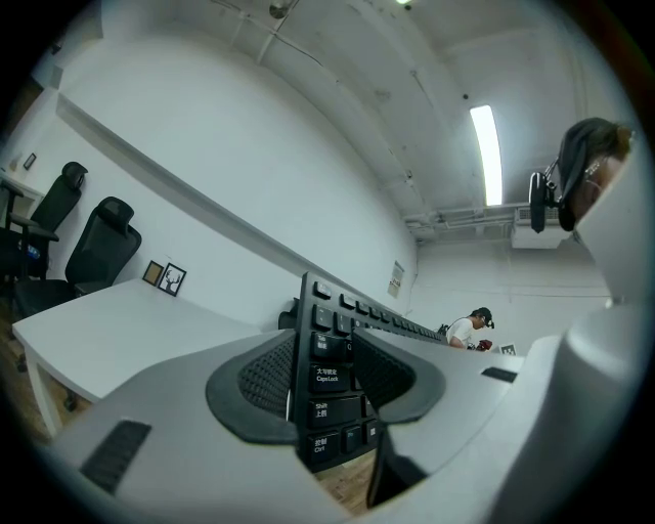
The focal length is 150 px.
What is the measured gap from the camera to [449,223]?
1080 mm

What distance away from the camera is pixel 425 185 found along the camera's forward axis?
89.8 centimetres

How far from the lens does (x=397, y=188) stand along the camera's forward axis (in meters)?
0.909

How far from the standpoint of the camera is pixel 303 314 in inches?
3.90

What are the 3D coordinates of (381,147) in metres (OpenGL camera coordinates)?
(0.321, 0.655, -0.761)

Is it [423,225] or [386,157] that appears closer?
[386,157]

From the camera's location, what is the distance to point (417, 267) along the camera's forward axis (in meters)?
1.389

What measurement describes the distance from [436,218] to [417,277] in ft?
1.967

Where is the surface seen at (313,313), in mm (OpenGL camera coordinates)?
(-9, -37, -103)

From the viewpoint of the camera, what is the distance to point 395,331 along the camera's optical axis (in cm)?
13.7

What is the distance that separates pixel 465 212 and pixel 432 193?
355 millimetres

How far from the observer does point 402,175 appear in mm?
866

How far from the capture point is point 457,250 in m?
1.217

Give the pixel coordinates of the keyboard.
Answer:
(330, 379)

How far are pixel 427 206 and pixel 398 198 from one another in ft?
0.876

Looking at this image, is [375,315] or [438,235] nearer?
[375,315]

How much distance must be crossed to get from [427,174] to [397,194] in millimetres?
239

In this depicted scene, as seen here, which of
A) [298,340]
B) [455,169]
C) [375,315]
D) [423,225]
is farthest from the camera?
[423,225]
